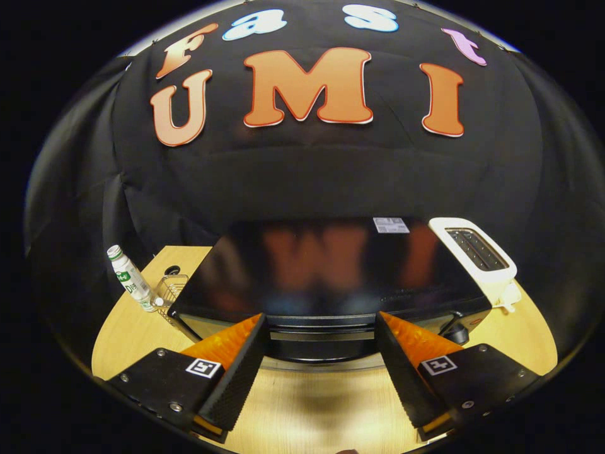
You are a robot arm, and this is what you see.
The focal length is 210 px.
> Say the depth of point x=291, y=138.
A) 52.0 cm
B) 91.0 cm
A)
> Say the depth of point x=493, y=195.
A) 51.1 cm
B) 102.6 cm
A)
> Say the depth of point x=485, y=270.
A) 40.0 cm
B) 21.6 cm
B)
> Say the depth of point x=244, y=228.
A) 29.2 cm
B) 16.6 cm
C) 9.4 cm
A)
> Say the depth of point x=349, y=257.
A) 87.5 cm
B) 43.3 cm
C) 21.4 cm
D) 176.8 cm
C)
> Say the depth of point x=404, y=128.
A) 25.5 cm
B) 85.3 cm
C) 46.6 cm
C)
